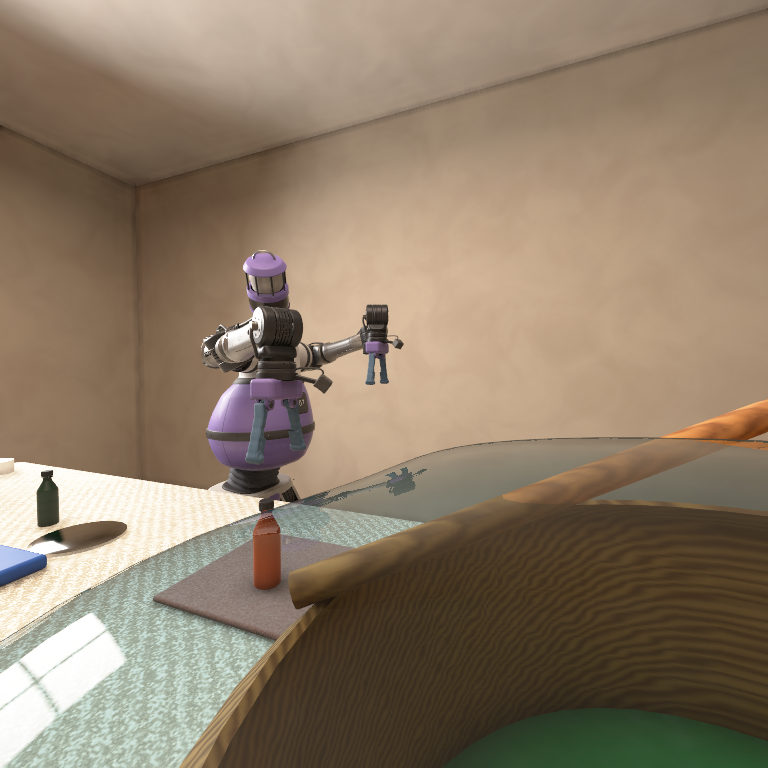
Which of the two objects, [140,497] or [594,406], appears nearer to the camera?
[140,497]

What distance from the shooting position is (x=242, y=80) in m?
2.401

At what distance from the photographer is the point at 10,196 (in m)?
2.874

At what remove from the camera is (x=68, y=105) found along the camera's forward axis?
2.618m

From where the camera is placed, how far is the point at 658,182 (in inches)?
83.99

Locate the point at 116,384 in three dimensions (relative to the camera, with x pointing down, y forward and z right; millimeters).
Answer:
(5, 3608, -2563)

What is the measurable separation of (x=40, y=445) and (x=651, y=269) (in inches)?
179.72

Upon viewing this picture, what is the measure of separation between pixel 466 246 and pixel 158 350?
3.061m

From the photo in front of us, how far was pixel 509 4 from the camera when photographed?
75.29 inches

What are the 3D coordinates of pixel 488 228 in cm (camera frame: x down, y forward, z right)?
(-102.8, 249.0, 69.1)

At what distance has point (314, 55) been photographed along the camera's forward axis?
221.5 cm

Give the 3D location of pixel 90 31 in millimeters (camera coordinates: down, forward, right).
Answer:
(-1923, 2054, -1601)

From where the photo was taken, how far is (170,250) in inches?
141.64

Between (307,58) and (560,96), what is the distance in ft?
5.076

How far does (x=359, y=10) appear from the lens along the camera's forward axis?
1.941 metres

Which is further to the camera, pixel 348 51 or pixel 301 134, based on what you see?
pixel 301 134

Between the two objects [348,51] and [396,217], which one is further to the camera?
[396,217]

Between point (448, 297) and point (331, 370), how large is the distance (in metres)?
1.056

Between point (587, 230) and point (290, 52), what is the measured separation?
80.29 inches

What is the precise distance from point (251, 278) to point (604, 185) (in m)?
2.153

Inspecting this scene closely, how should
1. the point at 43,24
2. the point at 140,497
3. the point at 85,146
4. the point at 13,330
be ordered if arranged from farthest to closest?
the point at 85,146 > the point at 13,330 > the point at 43,24 > the point at 140,497

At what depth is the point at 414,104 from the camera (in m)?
2.622

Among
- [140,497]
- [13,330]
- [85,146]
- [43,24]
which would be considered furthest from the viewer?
[85,146]
